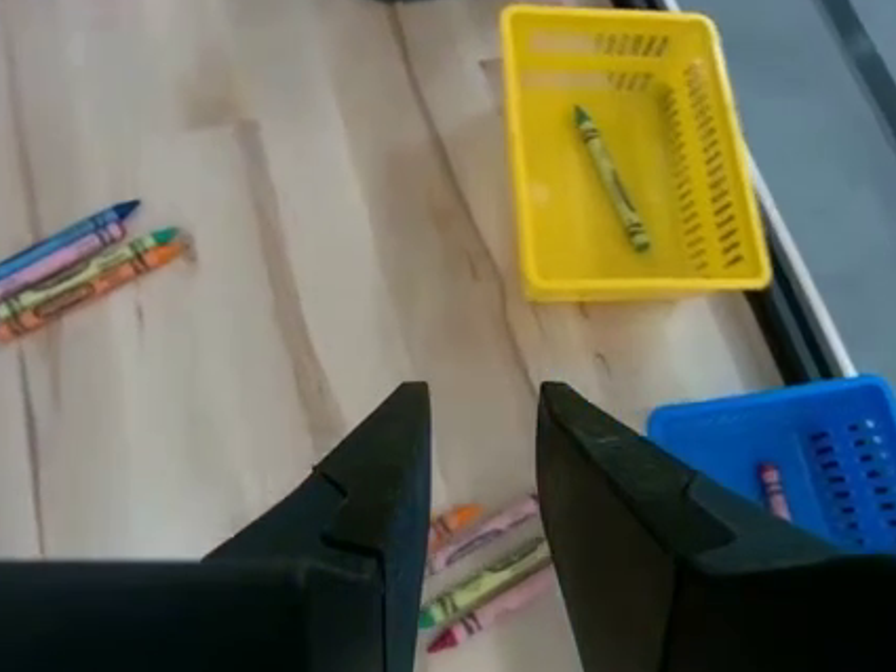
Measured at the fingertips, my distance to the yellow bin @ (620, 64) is 32 centimetres.
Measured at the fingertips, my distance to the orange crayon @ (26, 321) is 29 centimetres.
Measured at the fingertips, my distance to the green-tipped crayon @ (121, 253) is 28 centimetres.
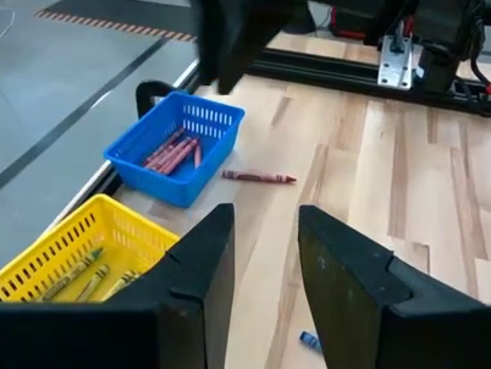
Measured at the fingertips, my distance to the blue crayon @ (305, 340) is 28 centimetres.
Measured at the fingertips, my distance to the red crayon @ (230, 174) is 39 centimetres.
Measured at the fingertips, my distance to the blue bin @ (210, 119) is 43 centimetres.
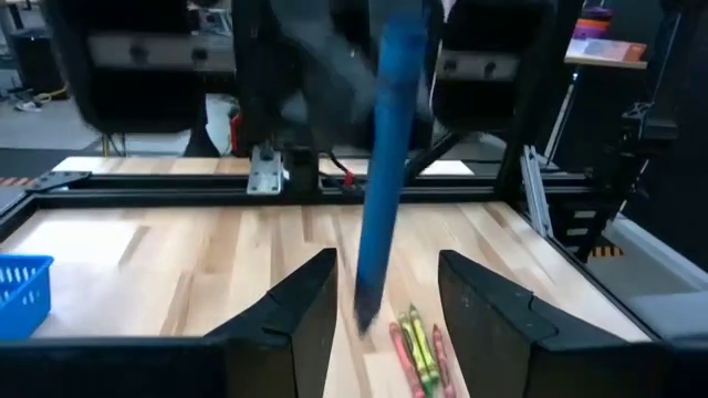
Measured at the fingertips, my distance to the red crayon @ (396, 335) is 27 centimetres.
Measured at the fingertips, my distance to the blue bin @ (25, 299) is 36 centimetres.
